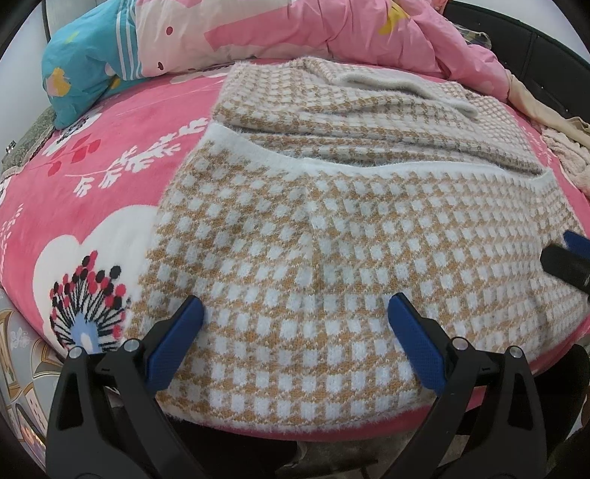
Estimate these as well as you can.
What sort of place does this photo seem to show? It seems to show a bed in a bedroom.
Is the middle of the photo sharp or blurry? The middle of the photo is fairly sharp, with the fabric's texture clearly visible.
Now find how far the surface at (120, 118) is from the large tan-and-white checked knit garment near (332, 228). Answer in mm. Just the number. 422
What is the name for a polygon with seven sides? A heptagon
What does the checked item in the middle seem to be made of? It seems to be made of soft, slightly fuzzy knitted yarn.
